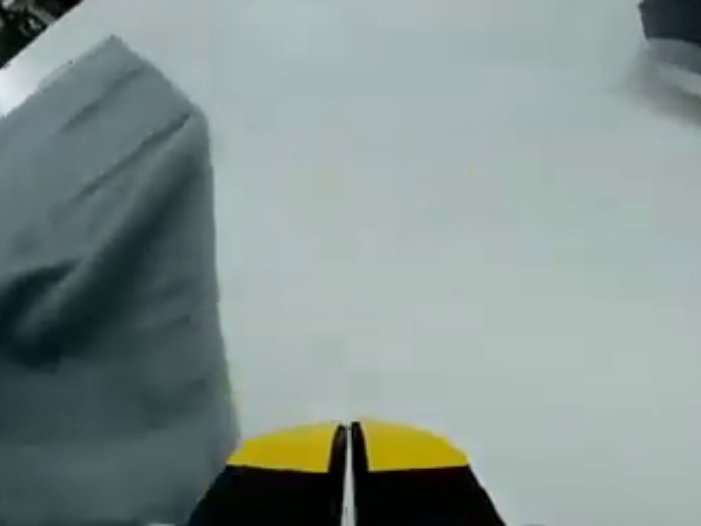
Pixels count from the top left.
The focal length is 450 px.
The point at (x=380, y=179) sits 26.0 centimeters from the camera.
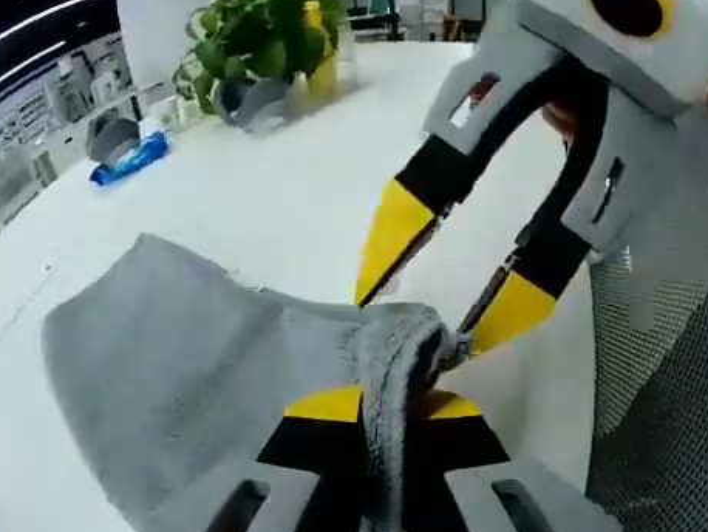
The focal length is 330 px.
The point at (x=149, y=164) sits 50.4 centimeters from the camera.
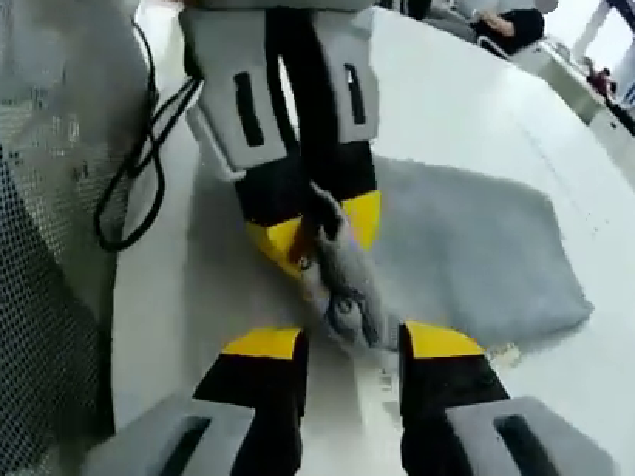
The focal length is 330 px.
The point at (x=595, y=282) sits 30.6 centimeters from the camera.
